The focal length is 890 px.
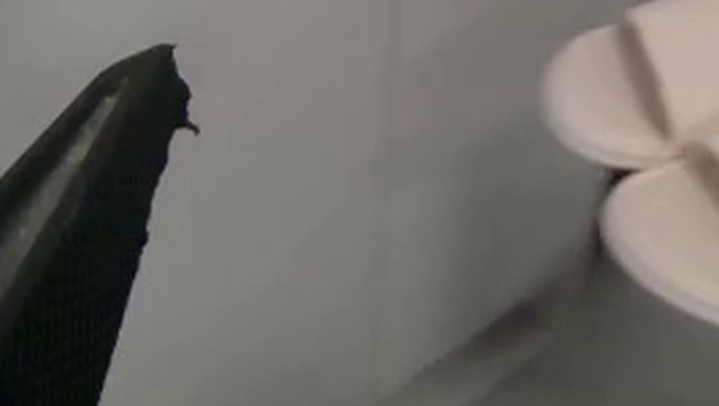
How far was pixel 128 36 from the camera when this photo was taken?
36.1cm

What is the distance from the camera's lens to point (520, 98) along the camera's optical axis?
0.622m

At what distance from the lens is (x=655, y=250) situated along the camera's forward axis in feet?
1.080

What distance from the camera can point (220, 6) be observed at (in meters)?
0.385

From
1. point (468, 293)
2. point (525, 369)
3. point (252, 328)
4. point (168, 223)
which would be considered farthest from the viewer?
point (525, 369)

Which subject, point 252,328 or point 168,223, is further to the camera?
point 252,328

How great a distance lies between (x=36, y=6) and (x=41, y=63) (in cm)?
2.5

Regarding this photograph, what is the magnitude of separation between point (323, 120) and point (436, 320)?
33.6 cm

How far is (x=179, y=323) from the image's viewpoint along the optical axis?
1.666ft

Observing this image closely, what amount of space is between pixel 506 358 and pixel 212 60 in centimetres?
67.0

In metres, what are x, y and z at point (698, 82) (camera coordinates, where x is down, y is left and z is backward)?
(-0.047, -0.133, -0.330)

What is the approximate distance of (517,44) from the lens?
57.4 cm

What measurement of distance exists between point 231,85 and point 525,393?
2.201 ft

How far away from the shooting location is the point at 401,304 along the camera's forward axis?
2.295ft

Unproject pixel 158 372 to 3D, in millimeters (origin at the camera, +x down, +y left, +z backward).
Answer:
(94, 113, -521)

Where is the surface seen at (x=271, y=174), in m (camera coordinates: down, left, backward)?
(-0.016, 0.047, -0.480)

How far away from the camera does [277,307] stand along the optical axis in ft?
1.872

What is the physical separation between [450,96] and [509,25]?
0.060 m

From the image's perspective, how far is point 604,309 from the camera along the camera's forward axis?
105.6 cm

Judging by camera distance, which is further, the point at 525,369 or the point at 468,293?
the point at 525,369

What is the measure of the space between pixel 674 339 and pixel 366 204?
63.1 cm

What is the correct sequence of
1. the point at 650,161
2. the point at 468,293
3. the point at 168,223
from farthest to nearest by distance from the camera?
1. the point at 468,293
2. the point at 168,223
3. the point at 650,161
